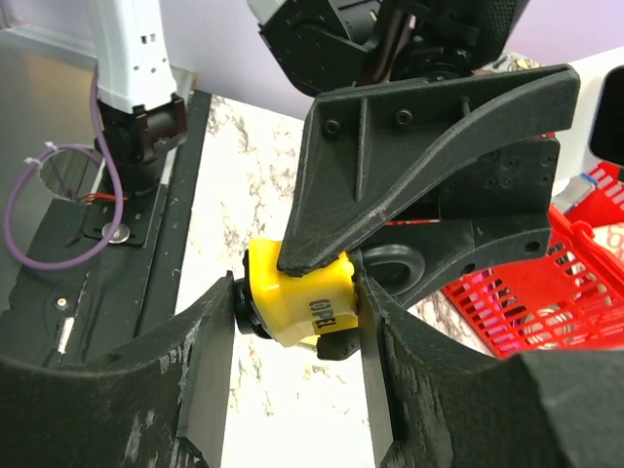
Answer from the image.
Seen from the camera, the point at column 104, row 223 lies at a depth of forty-six centimetres.
For the point at column 447, row 45 versus the point at column 461, row 294, the deeper object is the point at column 461, row 294.
In this photo, of the point at column 231, row 407 and the point at column 548, row 164, the one closer to the camera is the point at column 548, row 164.
Seen from the camera, the point at column 397, row 350 lies at a depth of eight centimetres.
A string stretched from the point at column 461, row 294 to the point at column 231, row 407 would measure thirty-seven centimetres.
The camera's distance to the point at column 304, row 19 comes out to twenty-three centimetres.
As the crow flies, the point at column 104, row 223 to the point at column 397, row 350 is forty-six centimetres.
